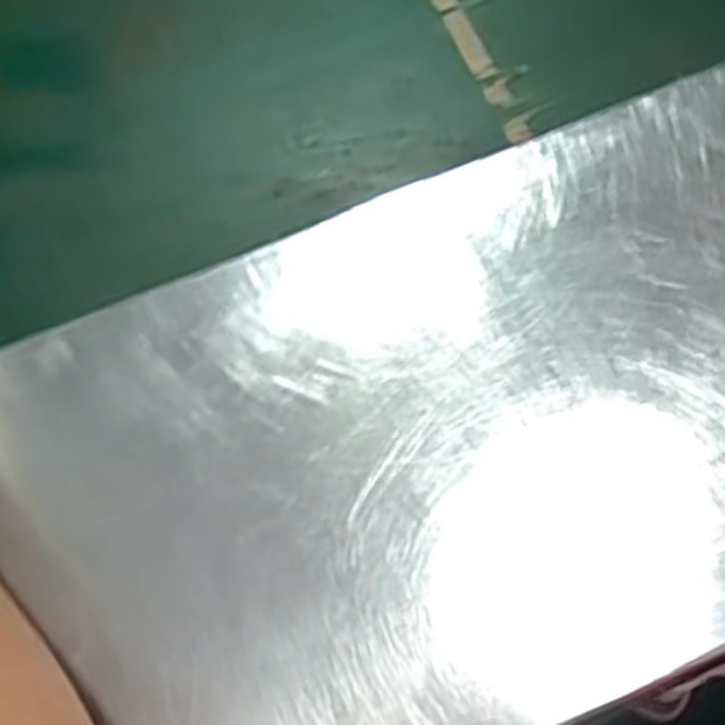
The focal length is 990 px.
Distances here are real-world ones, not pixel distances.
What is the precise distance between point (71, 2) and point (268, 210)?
5.68 inches

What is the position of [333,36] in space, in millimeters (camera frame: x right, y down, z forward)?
(-10, -154, 517)

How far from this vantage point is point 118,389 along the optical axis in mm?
427

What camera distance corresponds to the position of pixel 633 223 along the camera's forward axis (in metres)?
0.42

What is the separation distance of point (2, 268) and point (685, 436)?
0.31m

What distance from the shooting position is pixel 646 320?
1.327 feet

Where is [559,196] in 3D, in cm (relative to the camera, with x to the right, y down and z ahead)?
(8.6, -7.0, 43.0)

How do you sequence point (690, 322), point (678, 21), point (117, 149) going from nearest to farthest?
point (690, 322) < point (117, 149) < point (678, 21)

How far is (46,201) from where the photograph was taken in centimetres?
49.8

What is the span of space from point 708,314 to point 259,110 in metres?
0.23

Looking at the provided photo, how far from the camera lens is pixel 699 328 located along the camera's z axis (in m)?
0.40

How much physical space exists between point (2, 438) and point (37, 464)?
0.058 feet

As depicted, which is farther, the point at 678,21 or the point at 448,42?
the point at 678,21

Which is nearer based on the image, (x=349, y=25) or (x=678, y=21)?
(x=349, y=25)

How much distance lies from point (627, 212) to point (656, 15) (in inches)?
22.36

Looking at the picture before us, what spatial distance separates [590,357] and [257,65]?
224 mm

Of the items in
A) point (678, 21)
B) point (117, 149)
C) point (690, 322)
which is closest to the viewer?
point (690, 322)

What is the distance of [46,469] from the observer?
42.2 cm

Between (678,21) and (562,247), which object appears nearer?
(562,247)

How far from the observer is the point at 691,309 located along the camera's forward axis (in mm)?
404

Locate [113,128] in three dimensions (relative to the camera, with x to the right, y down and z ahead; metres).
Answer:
(-0.110, -0.104, 0.506)

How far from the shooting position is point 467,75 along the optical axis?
50.0 centimetres

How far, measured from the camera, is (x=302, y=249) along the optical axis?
44.2cm
